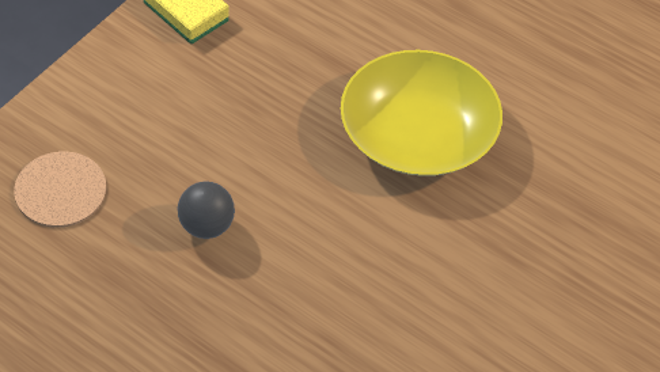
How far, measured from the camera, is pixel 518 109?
150.7 centimetres

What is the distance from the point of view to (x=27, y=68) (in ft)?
7.662

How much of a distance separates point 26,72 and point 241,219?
1042 millimetres

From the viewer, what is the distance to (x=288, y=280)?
4.474 feet

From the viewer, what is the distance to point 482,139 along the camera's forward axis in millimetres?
1456

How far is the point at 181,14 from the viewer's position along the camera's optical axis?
1.534m

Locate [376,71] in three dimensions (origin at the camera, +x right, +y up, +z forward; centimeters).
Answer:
(4.9, 12.2, 149.4)

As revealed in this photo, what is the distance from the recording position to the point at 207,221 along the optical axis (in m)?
1.348

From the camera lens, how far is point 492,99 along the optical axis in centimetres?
147.1

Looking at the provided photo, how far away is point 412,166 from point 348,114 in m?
0.085

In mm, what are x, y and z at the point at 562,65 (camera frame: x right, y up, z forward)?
(253, 130, 1547)

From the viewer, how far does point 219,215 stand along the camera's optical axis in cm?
135.1

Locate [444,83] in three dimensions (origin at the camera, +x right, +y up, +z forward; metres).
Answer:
(0.122, 0.109, 1.504)

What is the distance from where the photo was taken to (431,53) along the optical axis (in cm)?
150.1
